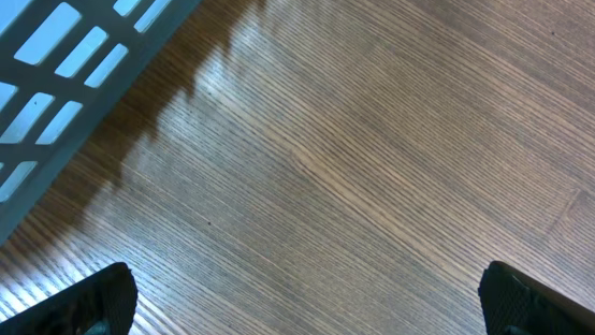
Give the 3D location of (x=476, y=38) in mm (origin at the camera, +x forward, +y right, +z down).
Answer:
(224, 119, -86)

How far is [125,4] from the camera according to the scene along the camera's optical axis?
0.528 feet

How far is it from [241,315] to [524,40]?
256 millimetres

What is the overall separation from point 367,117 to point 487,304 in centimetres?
14.8

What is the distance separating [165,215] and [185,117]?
6.3cm

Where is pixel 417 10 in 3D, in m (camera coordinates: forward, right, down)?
(0.226, 0.080, -0.105)

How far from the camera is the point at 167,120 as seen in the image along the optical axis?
8.88 inches

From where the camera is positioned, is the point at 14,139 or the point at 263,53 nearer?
the point at 14,139

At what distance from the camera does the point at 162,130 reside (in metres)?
0.225

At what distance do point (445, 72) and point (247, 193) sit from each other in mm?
151

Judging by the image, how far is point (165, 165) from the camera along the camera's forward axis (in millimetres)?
224

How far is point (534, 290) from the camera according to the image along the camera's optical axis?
0.073 meters

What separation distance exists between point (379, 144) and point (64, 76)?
0.558 ft

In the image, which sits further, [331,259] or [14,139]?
[331,259]

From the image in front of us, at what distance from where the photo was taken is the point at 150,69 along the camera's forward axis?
0.227 meters

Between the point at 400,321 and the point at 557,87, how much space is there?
184mm

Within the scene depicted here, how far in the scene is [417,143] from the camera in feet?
0.726

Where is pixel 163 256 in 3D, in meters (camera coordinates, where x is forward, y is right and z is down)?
(0.221, -0.083, 0.055)

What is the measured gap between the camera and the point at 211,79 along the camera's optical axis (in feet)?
0.743

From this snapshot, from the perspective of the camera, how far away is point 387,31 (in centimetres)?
22.5
